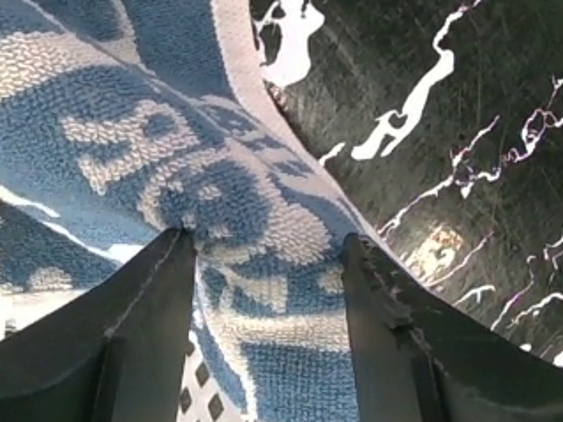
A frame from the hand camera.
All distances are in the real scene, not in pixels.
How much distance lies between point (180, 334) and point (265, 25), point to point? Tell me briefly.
Looks like 134 millimetres.

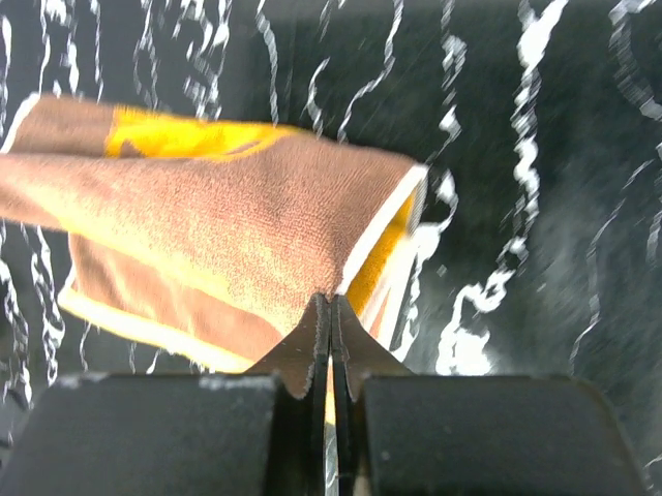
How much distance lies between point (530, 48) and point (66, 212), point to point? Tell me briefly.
Looks like 238 millimetres.

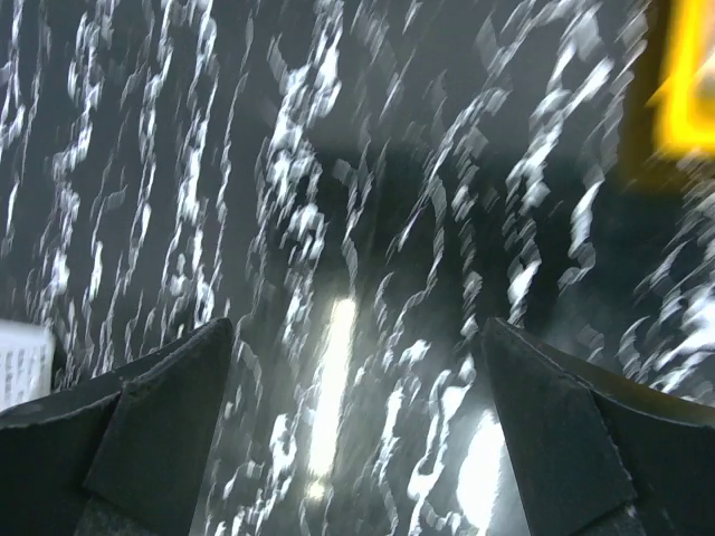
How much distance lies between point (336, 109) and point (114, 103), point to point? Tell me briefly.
Looks like 257 millimetres.

